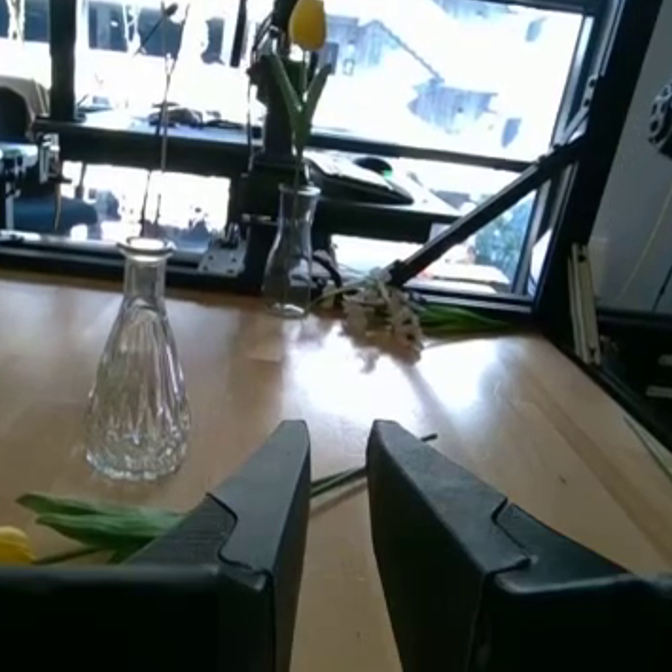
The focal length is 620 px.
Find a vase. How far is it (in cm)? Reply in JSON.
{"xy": [137, 417], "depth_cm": 37.0}
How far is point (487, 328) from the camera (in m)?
0.756
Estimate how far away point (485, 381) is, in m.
0.602
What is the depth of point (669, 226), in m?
3.410
